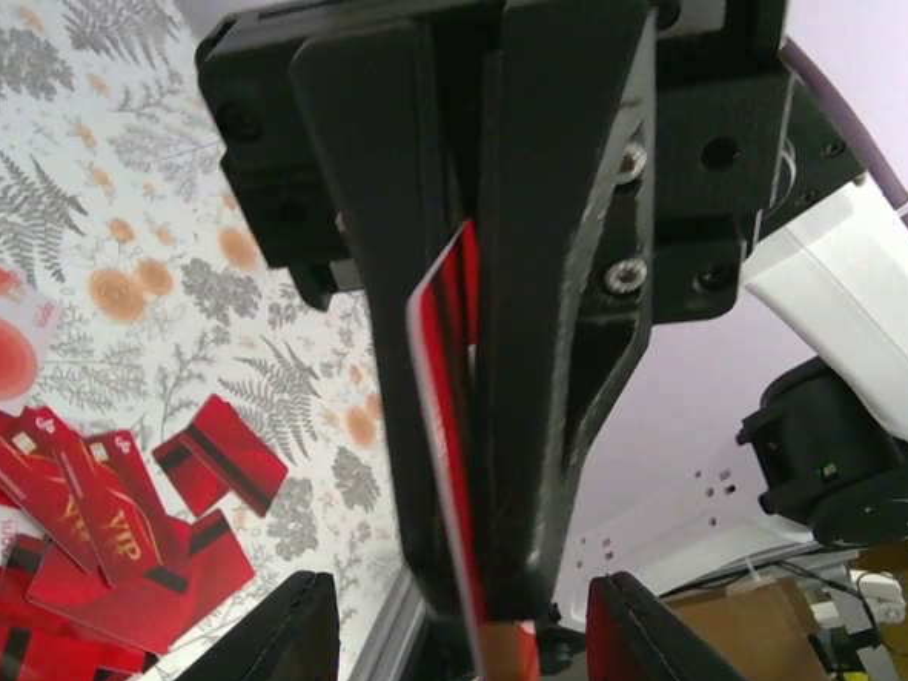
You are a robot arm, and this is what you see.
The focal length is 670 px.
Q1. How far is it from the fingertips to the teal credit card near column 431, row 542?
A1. No teal credit card in view, so I can't say.

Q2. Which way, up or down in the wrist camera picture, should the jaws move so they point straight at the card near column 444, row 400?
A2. Up.

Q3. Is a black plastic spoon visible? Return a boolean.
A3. False

